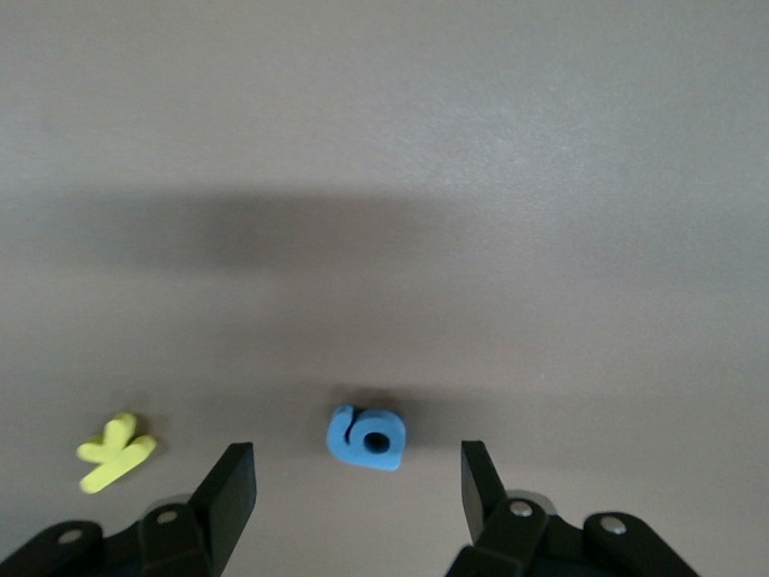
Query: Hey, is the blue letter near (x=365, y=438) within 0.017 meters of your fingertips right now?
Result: nope
